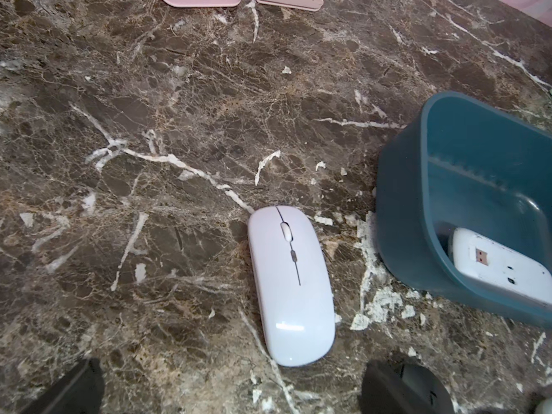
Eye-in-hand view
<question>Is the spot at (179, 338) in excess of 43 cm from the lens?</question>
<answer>no</answer>
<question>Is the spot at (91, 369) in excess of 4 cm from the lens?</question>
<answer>yes</answer>
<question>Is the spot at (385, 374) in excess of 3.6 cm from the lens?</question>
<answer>yes</answer>
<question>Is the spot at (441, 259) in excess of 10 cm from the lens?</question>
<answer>yes</answer>
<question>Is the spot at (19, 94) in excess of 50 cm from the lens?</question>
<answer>no</answer>
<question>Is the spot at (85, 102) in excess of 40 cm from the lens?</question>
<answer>no</answer>
